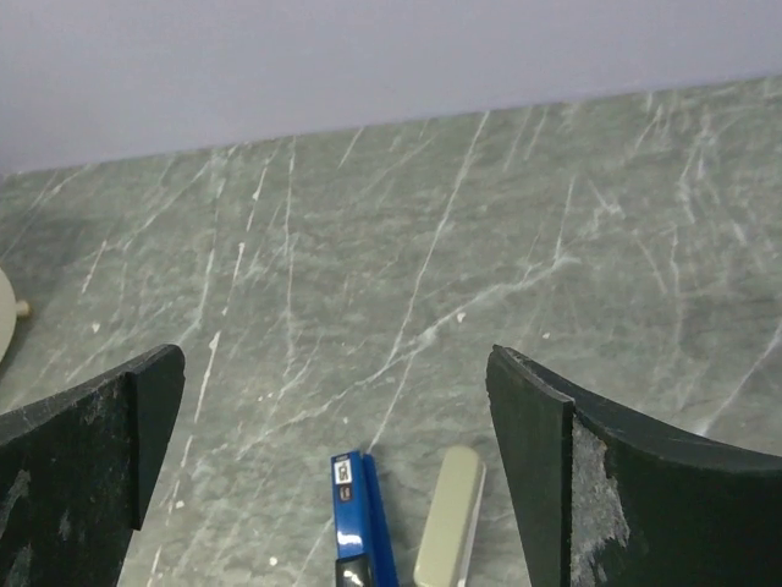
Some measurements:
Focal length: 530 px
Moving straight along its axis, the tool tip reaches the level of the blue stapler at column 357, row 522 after 4.0 centimetres.
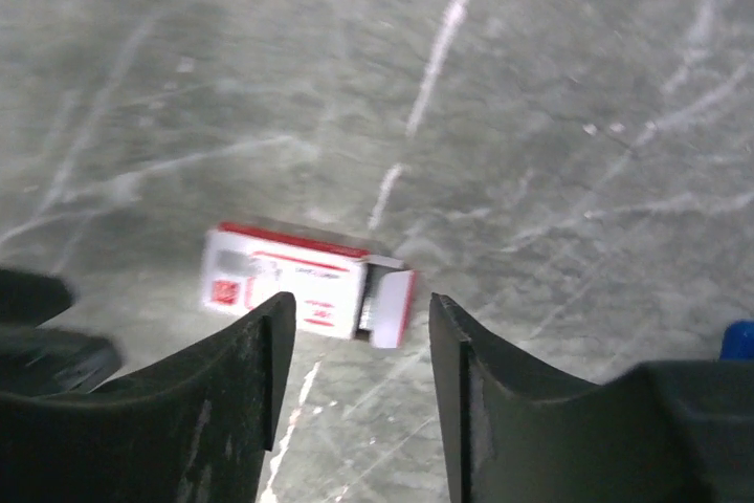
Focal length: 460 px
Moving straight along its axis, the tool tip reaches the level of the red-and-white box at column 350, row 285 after 3.0 centimetres.
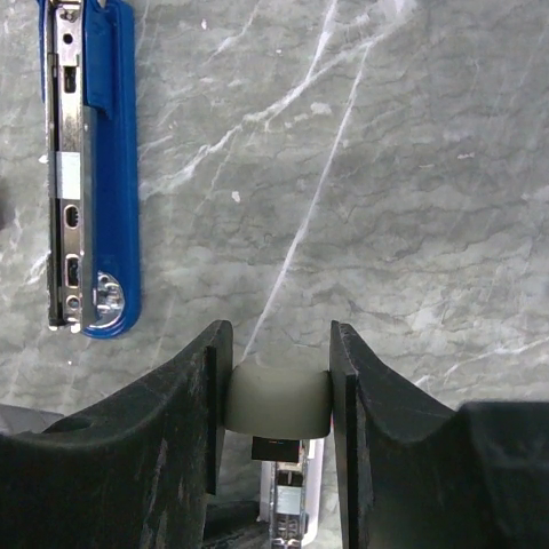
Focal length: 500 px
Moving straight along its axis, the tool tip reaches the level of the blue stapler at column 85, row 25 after 11.7 centimetres.
